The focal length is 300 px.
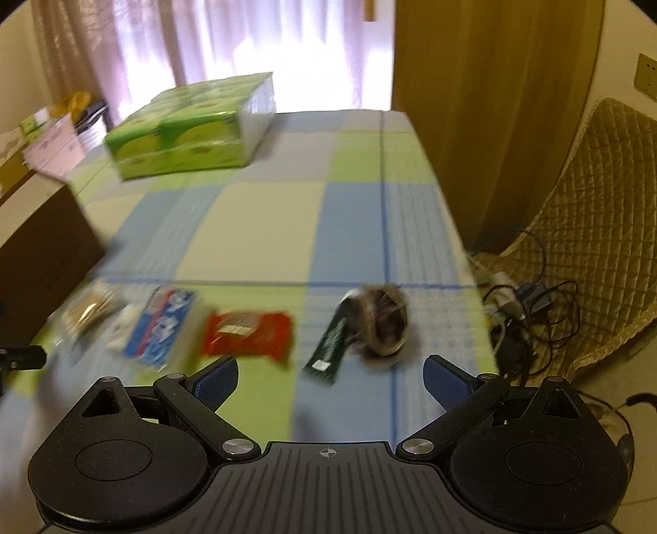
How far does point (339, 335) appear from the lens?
0.243 m

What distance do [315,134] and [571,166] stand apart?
597mm

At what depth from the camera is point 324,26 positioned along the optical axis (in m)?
1.038

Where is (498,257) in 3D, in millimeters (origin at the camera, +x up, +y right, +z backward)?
(65, 468, -730)

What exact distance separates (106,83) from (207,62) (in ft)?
2.016

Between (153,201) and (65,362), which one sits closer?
(65,362)

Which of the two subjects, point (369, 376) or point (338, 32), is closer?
point (369, 376)

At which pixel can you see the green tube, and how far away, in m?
(328, 347), 0.239 m

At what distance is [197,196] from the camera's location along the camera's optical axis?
1.289 feet

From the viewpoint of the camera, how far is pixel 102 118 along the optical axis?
3.773 feet

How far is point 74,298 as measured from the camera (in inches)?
11.47

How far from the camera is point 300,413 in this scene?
21.1 cm

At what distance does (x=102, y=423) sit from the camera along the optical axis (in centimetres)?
5.4

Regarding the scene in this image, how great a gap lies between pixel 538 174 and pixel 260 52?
1.296m

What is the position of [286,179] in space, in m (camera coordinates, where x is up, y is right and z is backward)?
(0.140, -0.052, -0.404)

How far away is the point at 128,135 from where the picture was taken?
1.243ft

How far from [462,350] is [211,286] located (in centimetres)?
24.1

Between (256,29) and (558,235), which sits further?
(256,29)
